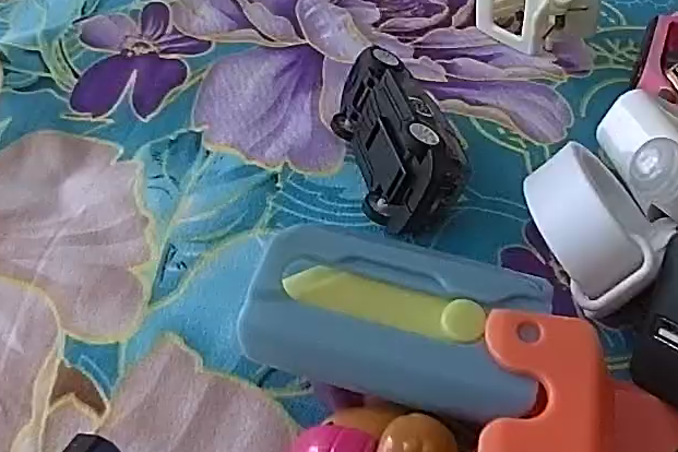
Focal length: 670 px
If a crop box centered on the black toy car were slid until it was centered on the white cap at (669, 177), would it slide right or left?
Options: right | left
right
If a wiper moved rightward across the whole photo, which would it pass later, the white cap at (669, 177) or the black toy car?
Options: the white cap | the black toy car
the white cap
